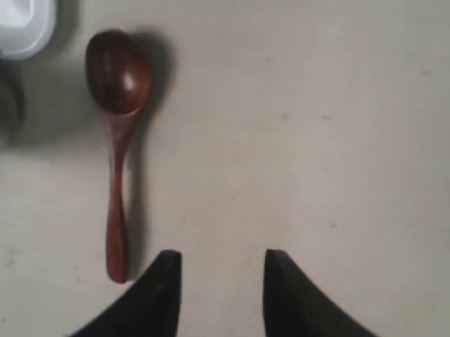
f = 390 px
Q: Which is closer to the end-of-arm tool, the white tray at <13, 29> or the spoon at <118, 70>?
A: the spoon
